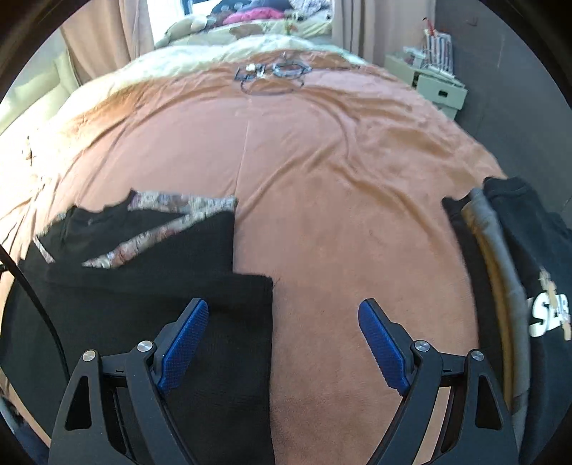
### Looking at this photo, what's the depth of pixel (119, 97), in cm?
58.6 centimetres.

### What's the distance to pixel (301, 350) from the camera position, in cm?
17.9 centimetres.

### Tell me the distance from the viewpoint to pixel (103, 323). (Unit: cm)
17.3 centimetres.

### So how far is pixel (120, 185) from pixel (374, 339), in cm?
46.0 centimetres.

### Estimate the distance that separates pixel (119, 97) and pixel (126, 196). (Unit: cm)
68.3 centimetres.

